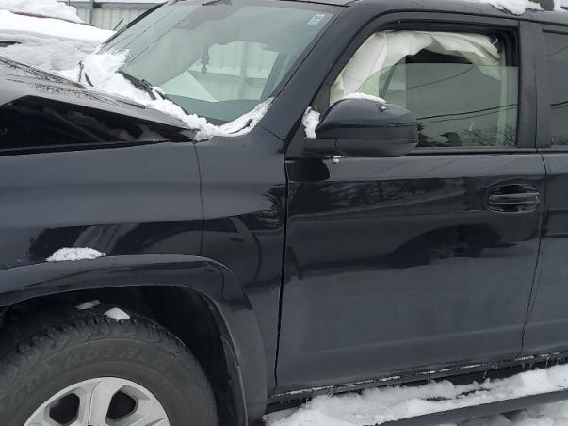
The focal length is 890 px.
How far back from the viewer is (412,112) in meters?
3.19

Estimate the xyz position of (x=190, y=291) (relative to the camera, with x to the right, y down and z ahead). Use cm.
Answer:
(-29, 25, 276)

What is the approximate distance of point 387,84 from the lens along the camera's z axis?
10.6ft

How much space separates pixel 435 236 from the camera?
3.19 metres

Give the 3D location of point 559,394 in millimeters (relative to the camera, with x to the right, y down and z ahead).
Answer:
(1133, 747, 3672)

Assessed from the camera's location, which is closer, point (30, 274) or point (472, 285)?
point (30, 274)

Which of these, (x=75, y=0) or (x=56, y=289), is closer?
(x=56, y=289)

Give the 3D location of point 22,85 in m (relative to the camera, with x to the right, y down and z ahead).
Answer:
(-0.79, -0.39, 2.67)

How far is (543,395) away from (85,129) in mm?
2177

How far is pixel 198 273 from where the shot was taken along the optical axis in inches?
105

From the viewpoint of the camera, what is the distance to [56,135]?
2.55 m

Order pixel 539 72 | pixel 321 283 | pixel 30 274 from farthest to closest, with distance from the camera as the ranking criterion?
1. pixel 539 72
2. pixel 321 283
3. pixel 30 274

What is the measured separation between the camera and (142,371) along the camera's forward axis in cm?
262

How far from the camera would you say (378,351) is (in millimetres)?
3178

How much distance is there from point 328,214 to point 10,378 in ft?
3.71

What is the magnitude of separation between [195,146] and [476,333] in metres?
1.40

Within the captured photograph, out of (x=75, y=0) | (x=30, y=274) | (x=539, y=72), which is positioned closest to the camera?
(x=30, y=274)

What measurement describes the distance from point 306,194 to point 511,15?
1279mm

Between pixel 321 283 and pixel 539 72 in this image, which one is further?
pixel 539 72

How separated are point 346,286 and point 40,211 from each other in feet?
3.58

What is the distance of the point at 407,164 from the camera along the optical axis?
313 cm

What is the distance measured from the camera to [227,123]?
295 centimetres

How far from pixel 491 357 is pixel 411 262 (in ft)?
2.21
